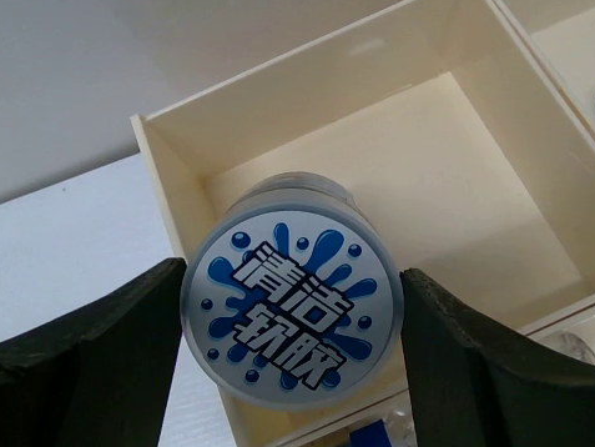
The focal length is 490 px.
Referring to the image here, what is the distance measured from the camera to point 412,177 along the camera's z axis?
26.1 cm

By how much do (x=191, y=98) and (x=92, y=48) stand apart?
0.164ft

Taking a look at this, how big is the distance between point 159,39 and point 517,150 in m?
0.181

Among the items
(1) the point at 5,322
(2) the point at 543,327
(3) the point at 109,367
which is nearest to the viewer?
(3) the point at 109,367

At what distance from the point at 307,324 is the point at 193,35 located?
16.2 cm

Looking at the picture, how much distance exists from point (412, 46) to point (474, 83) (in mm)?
40

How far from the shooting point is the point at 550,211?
0.765 ft

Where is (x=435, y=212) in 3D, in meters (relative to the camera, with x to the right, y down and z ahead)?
(0.072, -0.006, 0.253)

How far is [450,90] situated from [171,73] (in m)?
0.152

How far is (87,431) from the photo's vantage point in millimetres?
86

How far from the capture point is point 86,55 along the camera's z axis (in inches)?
8.75

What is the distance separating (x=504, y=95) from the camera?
22.8cm

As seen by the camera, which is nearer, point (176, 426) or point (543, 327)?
point (543, 327)

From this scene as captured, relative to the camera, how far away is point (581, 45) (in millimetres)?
269

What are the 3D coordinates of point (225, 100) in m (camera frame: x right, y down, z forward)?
(-0.033, -0.056, 0.225)

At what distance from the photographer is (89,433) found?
8.6 centimetres

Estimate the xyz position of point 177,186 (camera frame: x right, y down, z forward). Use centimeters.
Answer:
(-5.4, -1.7, 22.4)

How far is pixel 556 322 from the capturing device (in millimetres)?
166

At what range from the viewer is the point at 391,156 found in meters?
0.267

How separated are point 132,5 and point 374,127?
13.7 cm

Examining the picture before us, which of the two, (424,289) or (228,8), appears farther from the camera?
(228,8)

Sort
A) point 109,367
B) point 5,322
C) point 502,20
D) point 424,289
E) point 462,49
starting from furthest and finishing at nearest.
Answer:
point 5,322
point 462,49
point 502,20
point 424,289
point 109,367

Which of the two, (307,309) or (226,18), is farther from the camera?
(226,18)
